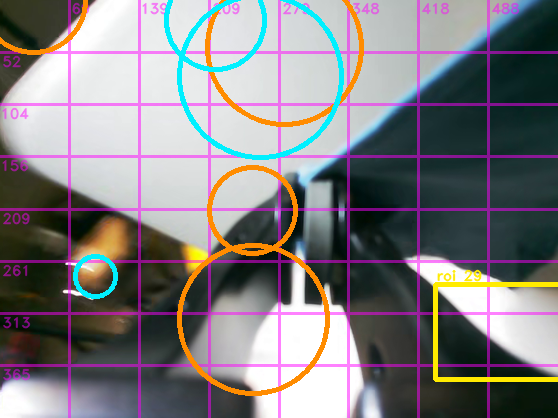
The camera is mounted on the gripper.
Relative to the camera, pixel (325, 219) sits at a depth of 4 in.
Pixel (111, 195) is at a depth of 17 in.
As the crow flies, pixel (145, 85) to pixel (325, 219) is 13 in.
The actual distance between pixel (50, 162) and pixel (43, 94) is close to 3 in.
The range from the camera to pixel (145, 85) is 14 in.
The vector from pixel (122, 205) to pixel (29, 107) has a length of 6 in.
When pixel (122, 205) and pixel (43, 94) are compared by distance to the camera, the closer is pixel (43, 94).
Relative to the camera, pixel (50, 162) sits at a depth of 15 in.
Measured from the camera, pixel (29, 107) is 13 in away.
